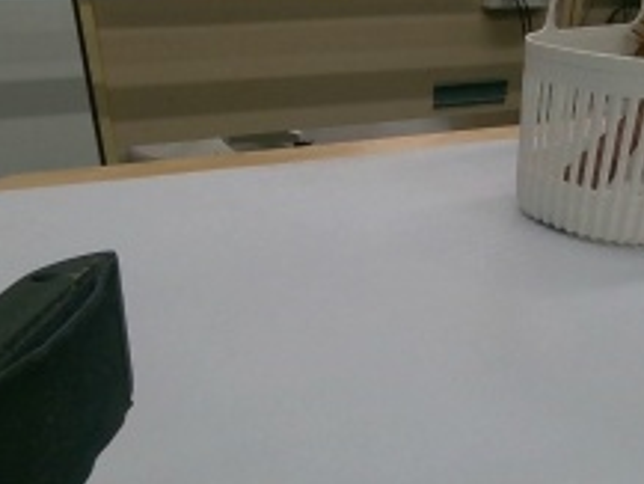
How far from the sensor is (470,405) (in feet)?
0.76

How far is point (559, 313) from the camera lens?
28.6 centimetres

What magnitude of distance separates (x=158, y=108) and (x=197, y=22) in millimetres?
206

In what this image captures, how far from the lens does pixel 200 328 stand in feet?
0.93

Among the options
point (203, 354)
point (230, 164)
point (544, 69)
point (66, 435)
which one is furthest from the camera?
point (230, 164)

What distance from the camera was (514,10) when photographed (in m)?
1.58

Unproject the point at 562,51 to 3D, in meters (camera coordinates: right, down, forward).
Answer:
(0.122, -0.096, 0.316)

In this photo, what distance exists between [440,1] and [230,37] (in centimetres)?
51.0

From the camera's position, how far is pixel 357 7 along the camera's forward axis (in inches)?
57.77

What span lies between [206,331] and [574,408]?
152 mm

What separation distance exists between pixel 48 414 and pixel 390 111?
159.3 centimetres

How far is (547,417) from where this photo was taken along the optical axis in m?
0.23

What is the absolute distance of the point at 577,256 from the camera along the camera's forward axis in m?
0.33

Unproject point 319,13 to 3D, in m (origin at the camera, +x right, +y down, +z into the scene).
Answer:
(-0.004, -0.515, 1.448)

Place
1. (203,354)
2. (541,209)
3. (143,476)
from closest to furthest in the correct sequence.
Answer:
(143,476) < (203,354) < (541,209)

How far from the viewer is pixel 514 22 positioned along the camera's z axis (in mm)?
1596

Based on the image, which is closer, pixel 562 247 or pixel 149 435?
pixel 149 435

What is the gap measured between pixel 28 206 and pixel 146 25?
1056mm

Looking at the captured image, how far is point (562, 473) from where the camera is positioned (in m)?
0.20

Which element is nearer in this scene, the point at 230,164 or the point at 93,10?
the point at 230,164

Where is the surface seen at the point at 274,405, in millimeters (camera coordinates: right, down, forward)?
(-17, 59, 237)

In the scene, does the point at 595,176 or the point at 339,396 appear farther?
the point at 595,176
